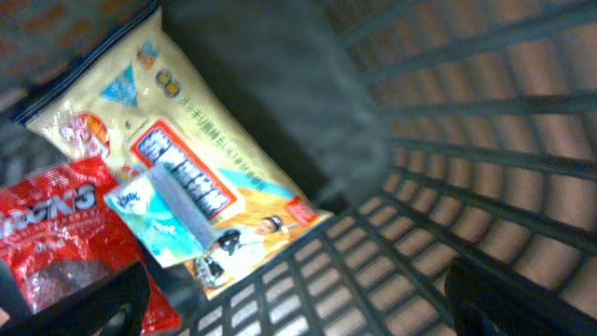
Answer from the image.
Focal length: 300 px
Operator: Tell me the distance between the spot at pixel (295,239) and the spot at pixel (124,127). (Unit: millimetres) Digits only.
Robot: 169
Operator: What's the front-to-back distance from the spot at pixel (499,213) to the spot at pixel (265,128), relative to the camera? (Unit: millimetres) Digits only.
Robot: 116
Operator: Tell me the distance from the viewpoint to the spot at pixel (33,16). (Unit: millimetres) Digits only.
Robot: 173
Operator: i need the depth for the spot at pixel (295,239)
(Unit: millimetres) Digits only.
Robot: 275
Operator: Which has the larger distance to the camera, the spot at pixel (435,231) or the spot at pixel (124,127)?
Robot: spot at pixel (124,127)
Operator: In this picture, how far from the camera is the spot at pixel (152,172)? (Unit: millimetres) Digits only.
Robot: 227
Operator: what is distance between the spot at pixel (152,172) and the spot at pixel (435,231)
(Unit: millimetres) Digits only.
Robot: 206
